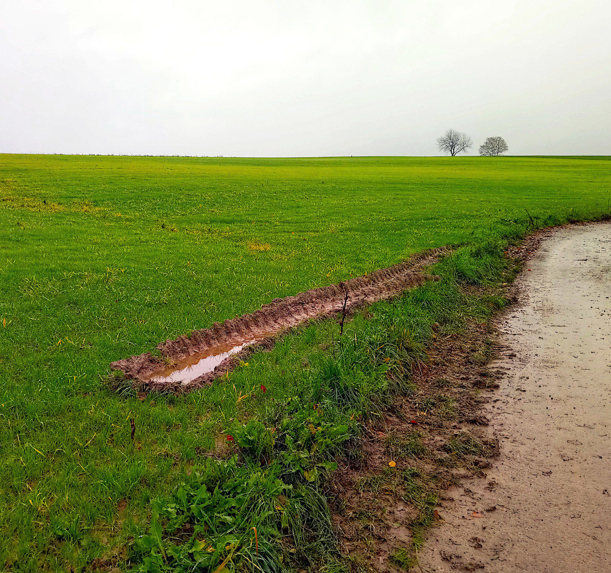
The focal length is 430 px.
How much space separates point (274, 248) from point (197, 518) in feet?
38.5

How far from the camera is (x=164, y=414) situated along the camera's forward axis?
5401 millimetres

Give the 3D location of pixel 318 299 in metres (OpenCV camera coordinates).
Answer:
(0.30, 0.31, 10.14)

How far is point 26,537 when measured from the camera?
3625 mm

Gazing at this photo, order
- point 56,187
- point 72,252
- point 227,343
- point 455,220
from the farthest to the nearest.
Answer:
1. point 56,187
2. point 455,220
3. point 72,252
4. point 227,343

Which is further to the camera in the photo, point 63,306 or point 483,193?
point 483,193

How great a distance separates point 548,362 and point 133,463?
6837 mm

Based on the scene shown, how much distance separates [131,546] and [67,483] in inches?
43.4

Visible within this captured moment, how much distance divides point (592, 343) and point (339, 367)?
213 inches

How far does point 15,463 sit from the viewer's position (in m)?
4.43

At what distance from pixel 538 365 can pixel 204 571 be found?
6386mm

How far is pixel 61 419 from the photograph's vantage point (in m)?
5.19

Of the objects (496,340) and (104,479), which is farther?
(496,340)

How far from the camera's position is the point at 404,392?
663cm

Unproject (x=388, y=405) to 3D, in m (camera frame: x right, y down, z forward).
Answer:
(1.19, 1.71, 6.20)

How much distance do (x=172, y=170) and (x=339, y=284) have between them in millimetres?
36432

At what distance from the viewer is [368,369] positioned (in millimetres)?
6593

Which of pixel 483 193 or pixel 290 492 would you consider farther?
pixel 483 193

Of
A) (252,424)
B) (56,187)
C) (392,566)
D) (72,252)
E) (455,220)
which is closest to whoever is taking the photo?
(392,566)

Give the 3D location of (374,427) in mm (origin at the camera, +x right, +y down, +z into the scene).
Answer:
(921, 1878, 5708)

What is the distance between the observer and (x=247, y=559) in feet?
11.2

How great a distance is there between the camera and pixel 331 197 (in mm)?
28646

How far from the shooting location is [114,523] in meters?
3.82
